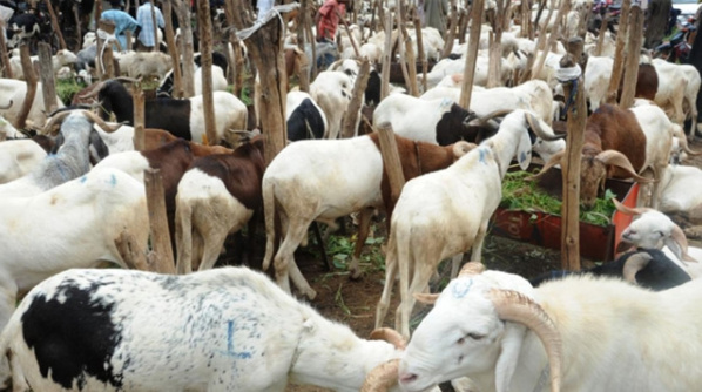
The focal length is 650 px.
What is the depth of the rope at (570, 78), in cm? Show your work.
Edge pixels: (560, 66), (573, 105)
Actual size ~ 32.1 cm
Size in the image = sqrt((573 - 560)**2 + (105 - 66)**2) = 41 px
Distance = focal length * actual size / size in the image = 650 * 32.1 / 41 = 508.9 cm
